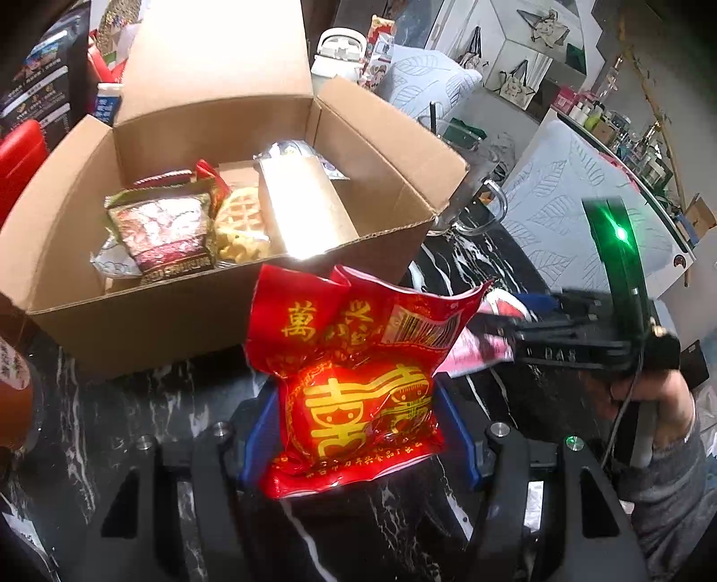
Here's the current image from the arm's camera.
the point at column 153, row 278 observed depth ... 124 millimetres
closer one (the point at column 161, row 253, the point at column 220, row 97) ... the point at column 161, row 253
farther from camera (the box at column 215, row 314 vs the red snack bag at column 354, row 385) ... the box
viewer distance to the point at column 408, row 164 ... 167 millimetres
